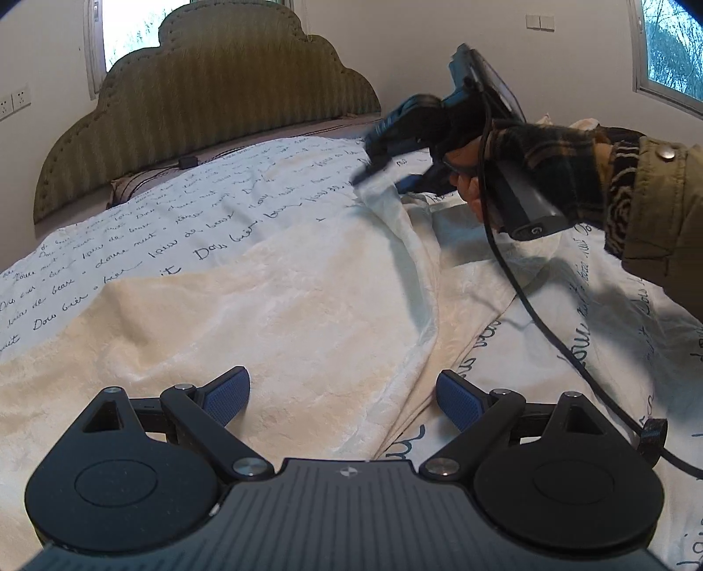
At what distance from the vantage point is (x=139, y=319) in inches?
7.38

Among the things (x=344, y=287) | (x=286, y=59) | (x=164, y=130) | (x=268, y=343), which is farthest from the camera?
(x=286, y=59)

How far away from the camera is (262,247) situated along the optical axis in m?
0.303

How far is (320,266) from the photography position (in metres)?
0.264

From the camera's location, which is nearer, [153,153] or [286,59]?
[153,153]

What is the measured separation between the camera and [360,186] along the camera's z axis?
338 mm

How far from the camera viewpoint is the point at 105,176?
1012mm

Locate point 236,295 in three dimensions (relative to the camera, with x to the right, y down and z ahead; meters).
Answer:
(-0.084, 0.001, 0.242)

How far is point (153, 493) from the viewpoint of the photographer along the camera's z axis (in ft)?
0.153

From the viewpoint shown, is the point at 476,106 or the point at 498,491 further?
the point at 476,106

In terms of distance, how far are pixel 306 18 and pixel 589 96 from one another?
1605 mm

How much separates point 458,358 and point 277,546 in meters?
0.152

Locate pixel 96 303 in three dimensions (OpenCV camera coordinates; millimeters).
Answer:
(-182, 6, 187)

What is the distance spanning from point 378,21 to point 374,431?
2.465 metres

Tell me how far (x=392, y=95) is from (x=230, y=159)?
1.763m

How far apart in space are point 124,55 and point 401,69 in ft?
5.558

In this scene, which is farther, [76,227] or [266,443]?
[76,227]

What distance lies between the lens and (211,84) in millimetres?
1188

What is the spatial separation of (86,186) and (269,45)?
44.17 inches

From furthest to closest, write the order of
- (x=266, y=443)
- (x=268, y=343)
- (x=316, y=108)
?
(x=316, y=108)
(x=268, y=343)
(x=266, y=443)

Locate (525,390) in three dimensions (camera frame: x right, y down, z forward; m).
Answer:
(0.092, 0.049, 0.147)

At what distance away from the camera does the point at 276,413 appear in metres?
0.155

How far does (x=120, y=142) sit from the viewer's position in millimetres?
1003
